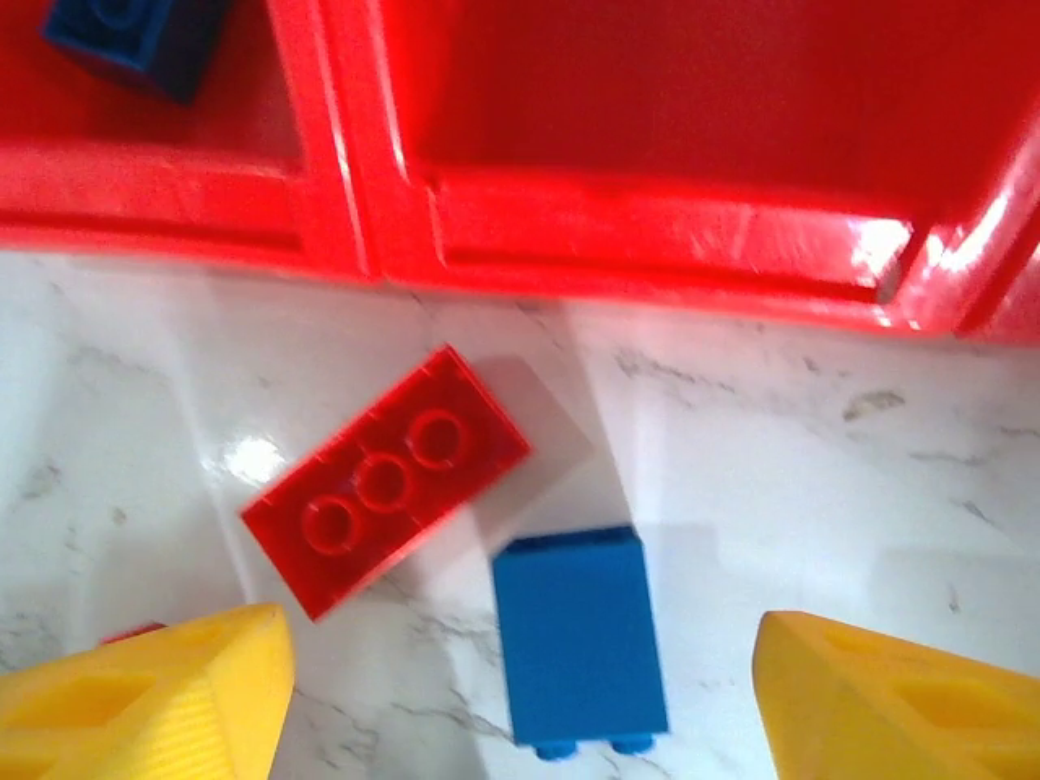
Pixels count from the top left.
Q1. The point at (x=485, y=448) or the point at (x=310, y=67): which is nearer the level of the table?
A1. point at (x=485, y=448)

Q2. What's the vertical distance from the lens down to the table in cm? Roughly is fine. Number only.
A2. 16

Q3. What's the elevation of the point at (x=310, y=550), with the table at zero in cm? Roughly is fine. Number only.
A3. 2

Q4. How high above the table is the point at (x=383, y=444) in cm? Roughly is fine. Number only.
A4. 2

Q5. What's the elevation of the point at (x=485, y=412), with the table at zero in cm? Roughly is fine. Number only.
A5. 2

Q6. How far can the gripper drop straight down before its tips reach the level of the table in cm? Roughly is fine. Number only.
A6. 7

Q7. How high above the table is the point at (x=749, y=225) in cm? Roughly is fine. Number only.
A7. 4

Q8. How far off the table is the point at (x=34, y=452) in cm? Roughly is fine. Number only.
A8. 0

